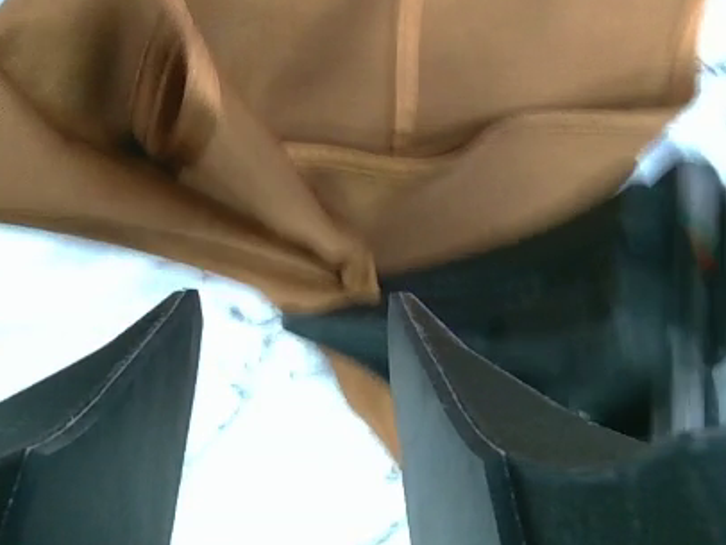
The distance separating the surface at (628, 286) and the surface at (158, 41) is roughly 4.9 inches.
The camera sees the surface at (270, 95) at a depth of 8.0 inches.
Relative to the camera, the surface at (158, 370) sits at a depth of 4.2 inches.
